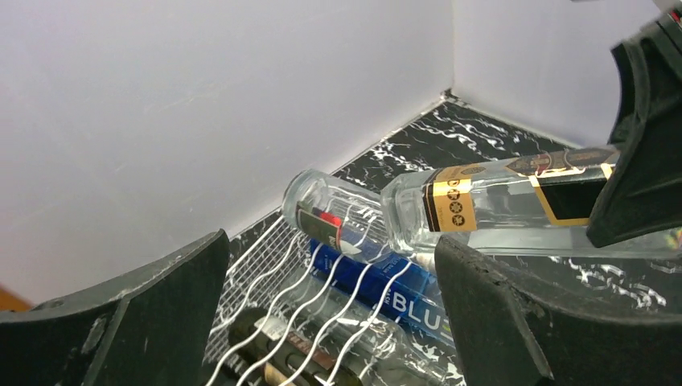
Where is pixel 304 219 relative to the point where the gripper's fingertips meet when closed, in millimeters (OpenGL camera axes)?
(-38, -14, -320)

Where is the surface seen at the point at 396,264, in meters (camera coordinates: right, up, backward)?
(0.086, -0.096, -0.487)

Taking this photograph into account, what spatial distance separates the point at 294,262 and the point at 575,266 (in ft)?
1.48

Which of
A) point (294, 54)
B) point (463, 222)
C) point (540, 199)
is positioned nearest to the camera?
point (540, 199)

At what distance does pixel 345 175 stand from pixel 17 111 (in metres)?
0.56

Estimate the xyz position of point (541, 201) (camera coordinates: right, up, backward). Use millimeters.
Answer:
(137, -3, -228)

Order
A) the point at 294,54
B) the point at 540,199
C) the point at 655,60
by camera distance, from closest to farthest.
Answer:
the point at 655,60
the point at 540,199
the point at 294,54

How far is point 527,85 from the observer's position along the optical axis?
746mm

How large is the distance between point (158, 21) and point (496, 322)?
23.59 inches

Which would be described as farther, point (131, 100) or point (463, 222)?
point (131, 100)

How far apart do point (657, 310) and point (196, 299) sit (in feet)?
1.90

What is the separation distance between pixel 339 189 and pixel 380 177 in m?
0.28

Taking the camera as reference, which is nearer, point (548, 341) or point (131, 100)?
point (548, 341)

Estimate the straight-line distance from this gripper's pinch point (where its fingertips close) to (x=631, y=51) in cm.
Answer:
17.9

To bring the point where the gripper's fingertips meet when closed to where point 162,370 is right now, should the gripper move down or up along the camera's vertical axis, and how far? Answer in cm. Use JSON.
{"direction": "down", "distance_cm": 2.9}

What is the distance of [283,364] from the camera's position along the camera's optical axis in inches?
17.06

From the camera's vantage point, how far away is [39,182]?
1.720ft

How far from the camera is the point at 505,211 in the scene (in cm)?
24.4

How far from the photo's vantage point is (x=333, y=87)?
732 mm

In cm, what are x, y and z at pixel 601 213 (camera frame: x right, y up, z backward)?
(16.0, -1.0, -20.6)

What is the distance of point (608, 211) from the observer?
20.4cm

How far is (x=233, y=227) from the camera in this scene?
2.451 ft

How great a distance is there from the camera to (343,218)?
1.476ft

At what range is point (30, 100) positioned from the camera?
1.558 ft

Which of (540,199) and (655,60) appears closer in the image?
(655,60)

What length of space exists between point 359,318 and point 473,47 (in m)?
0.67

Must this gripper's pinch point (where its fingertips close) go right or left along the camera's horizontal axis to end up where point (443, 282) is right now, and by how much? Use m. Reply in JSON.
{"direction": "right", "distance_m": 0.045}
